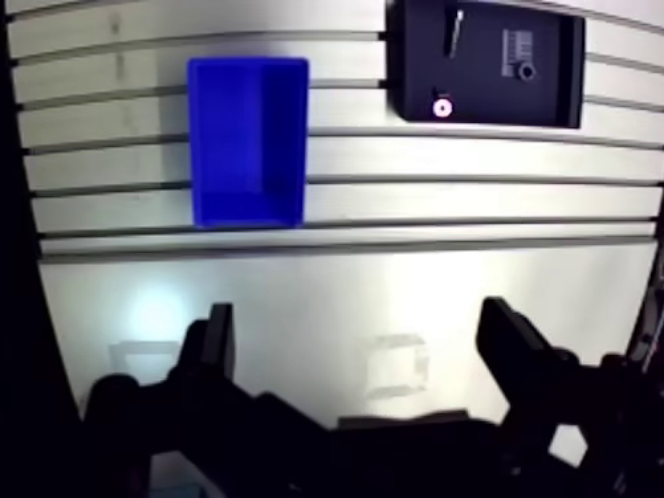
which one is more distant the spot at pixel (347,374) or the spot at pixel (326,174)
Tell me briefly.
The spot at pixel (347,374) sits farther back.

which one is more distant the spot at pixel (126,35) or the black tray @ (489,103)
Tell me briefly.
The black tray @ (489,103) sits farther back.

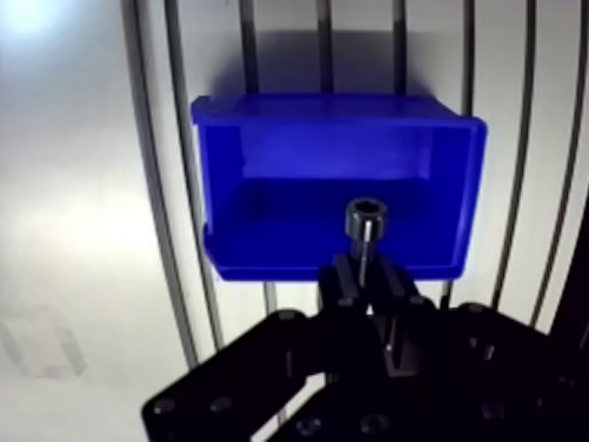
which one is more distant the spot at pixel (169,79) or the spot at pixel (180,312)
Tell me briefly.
The spot at pixel (180,312) sits farther back.

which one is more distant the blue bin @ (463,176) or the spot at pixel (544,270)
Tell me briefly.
The spot at pixel (544,270) sits farther back.

